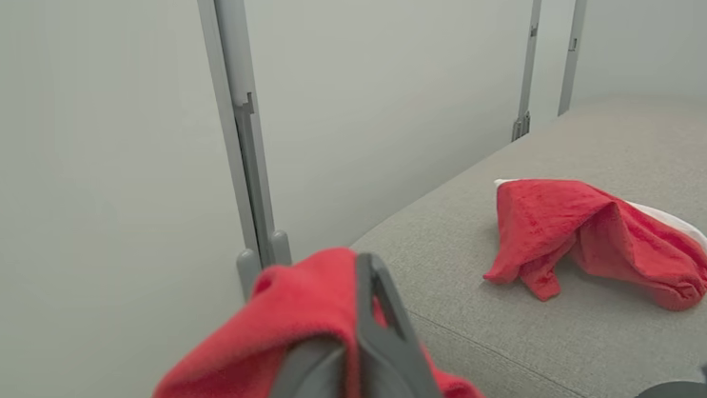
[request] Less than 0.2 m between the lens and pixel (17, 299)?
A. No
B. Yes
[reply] A
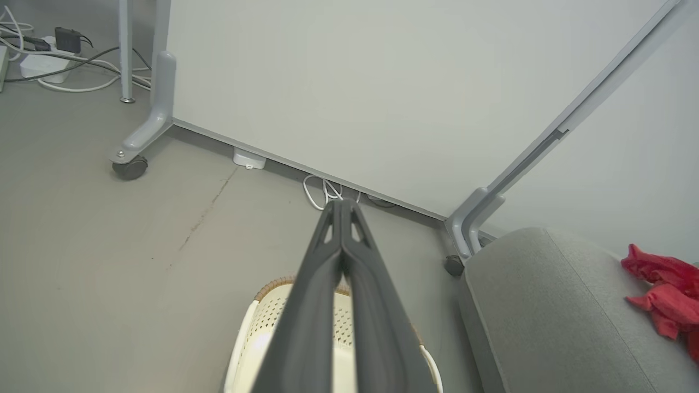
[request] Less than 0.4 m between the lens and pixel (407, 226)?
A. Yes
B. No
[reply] B
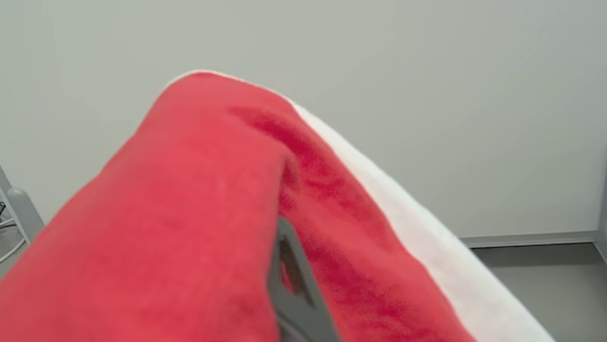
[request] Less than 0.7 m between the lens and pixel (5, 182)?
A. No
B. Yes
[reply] A
